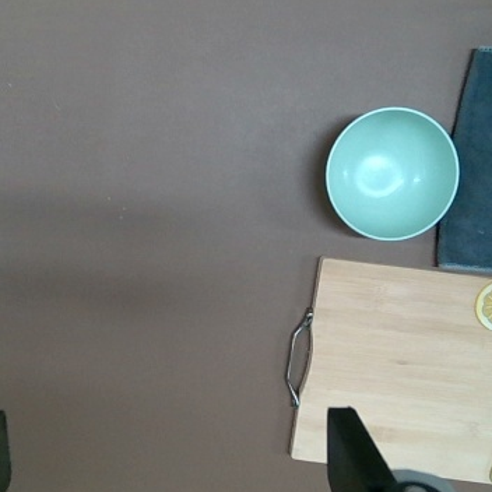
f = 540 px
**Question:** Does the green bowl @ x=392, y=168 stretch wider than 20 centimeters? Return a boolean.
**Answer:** False

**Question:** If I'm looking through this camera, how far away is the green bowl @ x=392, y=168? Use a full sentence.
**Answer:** From the look of it, the green bowl @ x=392, y=168 is 57.9 centimeters from the camera.

